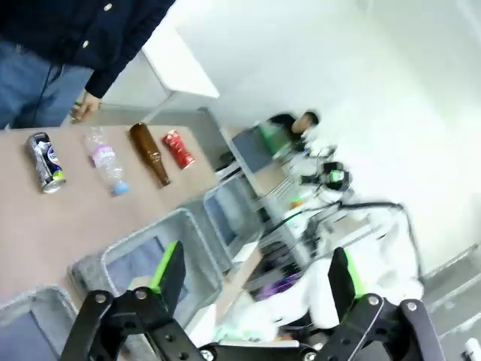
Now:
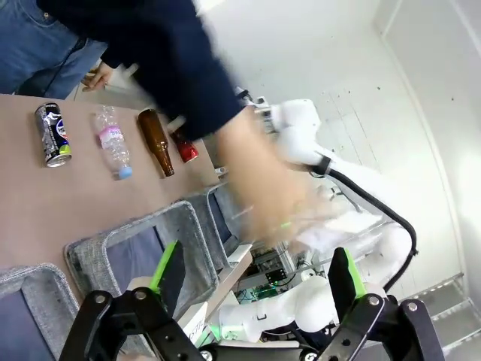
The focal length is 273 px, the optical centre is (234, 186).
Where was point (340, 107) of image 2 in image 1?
[334, 93]
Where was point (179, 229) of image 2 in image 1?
[179, 236]
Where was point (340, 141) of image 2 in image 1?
[338, 127]
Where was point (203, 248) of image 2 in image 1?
[205, 252]
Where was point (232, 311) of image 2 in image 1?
[246, 310]
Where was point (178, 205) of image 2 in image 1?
[175, 213]
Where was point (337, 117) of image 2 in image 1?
[333, 103]
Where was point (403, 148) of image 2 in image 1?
[402, 125]
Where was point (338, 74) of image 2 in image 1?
[327, 61]
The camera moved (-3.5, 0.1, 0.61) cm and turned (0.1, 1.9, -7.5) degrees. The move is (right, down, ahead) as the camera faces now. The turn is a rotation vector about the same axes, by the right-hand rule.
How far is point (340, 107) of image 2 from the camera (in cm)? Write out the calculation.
Same point in image 1: (334, 93)
Lens distortion: too large to triangulate
Depth by eye ≈ 237.8 cm
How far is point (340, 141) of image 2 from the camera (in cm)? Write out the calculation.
Same point in image 1: (338, 127)
Lens distortion: too large to triangulate
Depth by eye ≈ 238.2 cm
